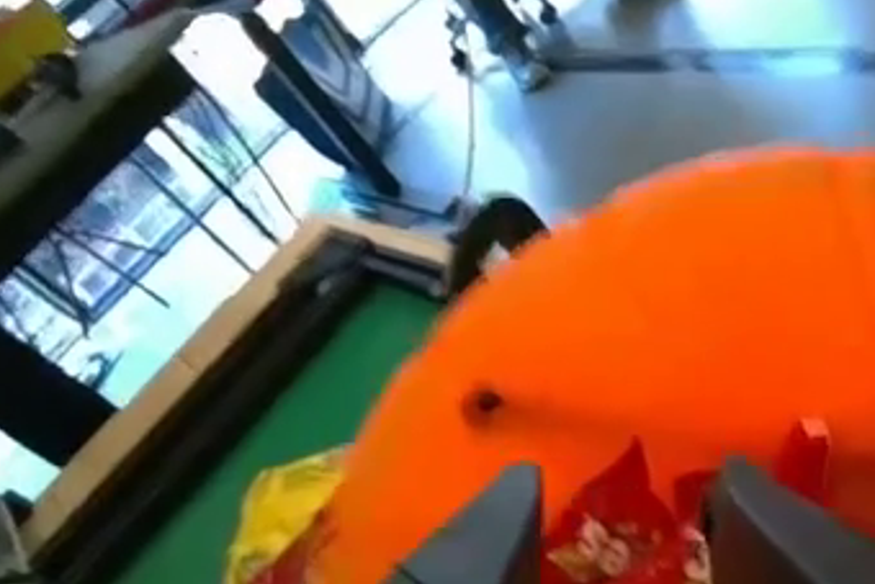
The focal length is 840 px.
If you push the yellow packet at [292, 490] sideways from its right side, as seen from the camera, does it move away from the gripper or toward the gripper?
away from the gripper
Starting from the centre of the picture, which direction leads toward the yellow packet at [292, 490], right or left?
left
